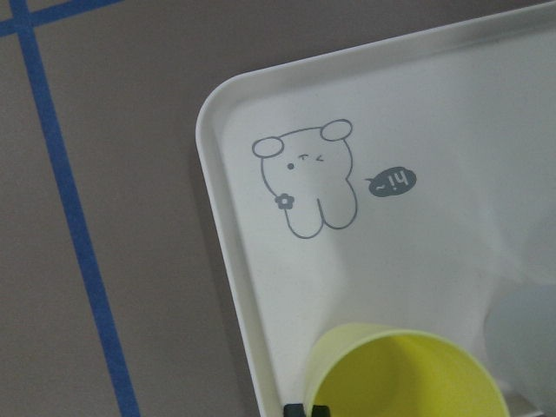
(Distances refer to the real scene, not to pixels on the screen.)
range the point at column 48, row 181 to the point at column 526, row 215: 27.9 cm.
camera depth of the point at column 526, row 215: 23.7 cm.
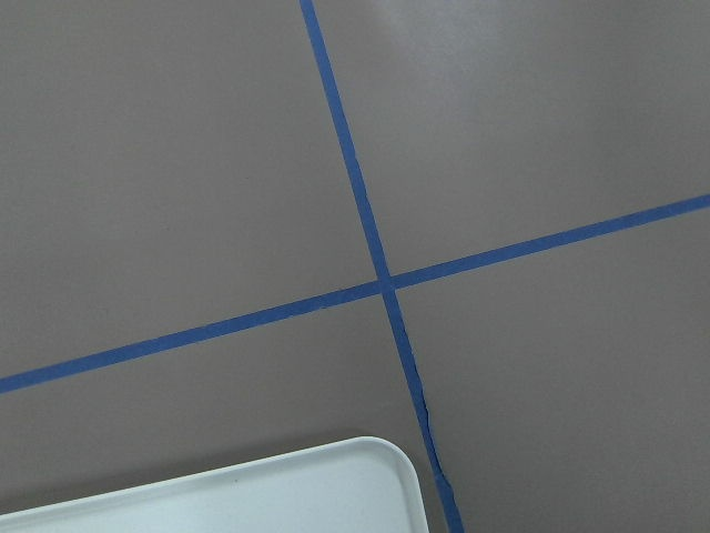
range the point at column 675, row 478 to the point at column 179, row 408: 35.1 cm.
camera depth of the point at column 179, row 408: 35.1 cm.
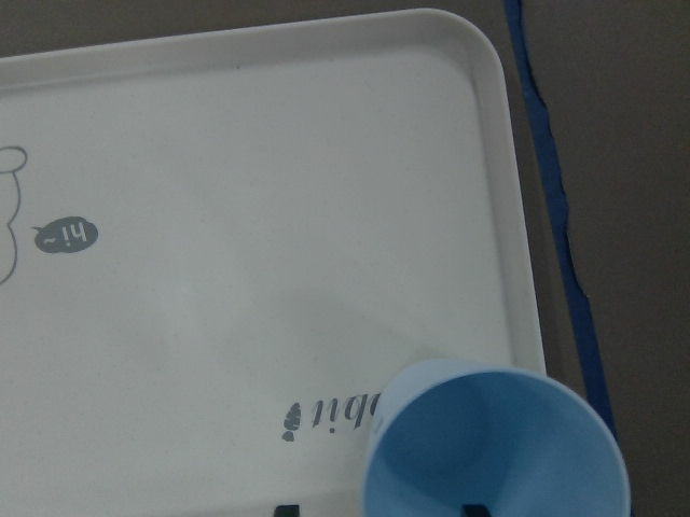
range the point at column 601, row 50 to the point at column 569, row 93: 2.6 cm.
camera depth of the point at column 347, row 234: 23.0 cm.
